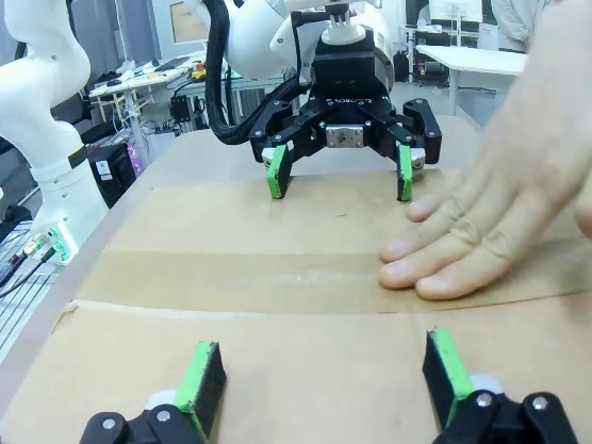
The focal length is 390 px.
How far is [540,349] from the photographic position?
134 millimetres

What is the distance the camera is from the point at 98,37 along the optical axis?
4063mm

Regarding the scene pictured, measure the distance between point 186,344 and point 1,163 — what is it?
3609 mm

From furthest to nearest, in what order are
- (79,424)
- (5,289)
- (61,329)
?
(5,289)
(61,329)
(79,424)

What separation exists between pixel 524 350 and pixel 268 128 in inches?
10.05

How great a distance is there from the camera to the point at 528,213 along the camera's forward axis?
0.171 meters

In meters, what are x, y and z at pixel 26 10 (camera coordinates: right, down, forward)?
(-0.435, -0.345, 0.445)

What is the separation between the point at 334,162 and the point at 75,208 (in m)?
0.465

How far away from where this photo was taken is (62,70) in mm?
557

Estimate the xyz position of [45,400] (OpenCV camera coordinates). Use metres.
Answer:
(-0.115, 0.079, 0.136)

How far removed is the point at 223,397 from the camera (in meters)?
0.144

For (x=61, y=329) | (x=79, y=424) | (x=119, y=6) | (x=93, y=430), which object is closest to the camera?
(x=93, y=430)

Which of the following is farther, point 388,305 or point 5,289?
point 5,289

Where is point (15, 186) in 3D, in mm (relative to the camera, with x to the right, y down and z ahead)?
(-2542, -342, 2846)

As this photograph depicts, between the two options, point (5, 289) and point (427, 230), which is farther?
point (5, 289)

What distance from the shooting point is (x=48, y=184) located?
0.584 m

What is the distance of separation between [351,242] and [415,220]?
48mm

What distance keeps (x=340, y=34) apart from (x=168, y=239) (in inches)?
8.28

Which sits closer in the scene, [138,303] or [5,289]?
[138,303]

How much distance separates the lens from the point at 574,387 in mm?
115

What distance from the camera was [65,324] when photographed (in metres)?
0.179

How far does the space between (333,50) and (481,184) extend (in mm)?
172

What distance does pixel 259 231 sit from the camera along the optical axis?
0.863 ft
